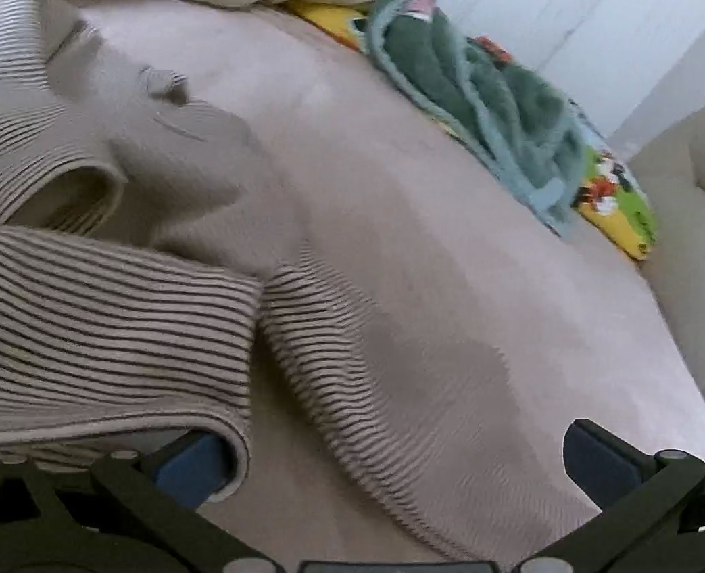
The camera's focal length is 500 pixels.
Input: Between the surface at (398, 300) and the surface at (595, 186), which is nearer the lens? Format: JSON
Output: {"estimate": "surface at (398, 300)"}
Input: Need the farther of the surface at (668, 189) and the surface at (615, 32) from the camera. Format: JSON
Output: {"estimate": "surface at (615, 32)"}
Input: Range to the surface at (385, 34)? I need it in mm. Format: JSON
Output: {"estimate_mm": 836}
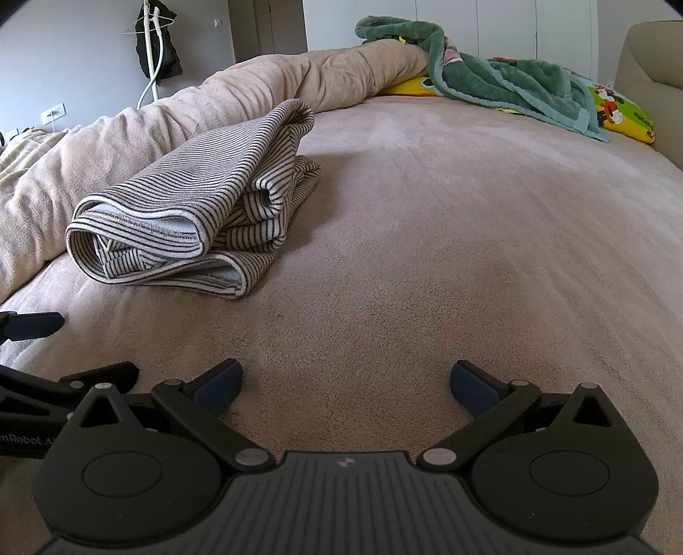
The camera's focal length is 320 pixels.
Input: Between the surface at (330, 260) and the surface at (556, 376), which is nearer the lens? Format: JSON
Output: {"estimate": "surface at (556, 376)"}
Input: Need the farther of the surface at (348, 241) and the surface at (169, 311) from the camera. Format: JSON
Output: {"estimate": "surface at (348, 241)"}
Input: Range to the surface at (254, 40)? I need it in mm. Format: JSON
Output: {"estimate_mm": 2397}
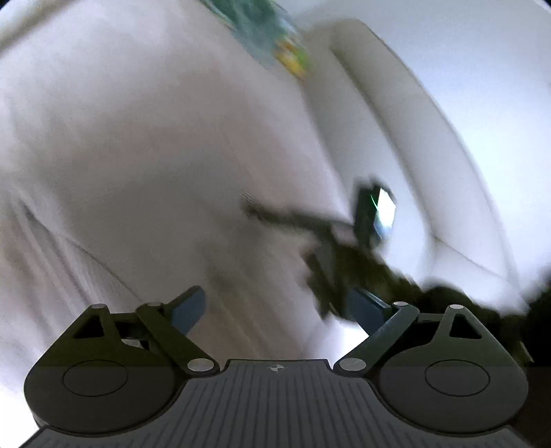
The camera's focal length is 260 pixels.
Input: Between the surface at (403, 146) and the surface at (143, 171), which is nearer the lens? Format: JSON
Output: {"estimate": "surface at (143, 171)"}
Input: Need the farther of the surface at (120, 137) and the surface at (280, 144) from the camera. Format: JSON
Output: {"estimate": "surface at (280, 144)"}
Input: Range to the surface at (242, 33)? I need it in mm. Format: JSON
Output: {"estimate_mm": 708}
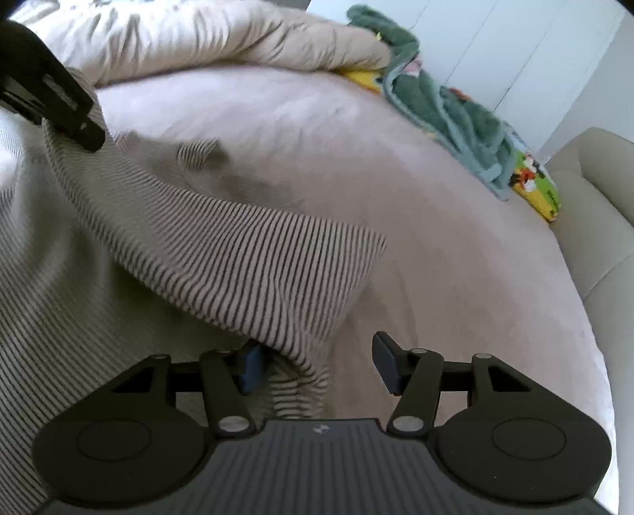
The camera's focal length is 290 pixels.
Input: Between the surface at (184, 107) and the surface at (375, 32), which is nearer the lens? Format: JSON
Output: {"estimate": "surface at (184, 107)"}
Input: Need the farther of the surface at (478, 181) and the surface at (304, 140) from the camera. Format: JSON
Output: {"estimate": "surface at (478, 181)"}
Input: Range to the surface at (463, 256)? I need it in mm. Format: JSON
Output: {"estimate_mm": 287}
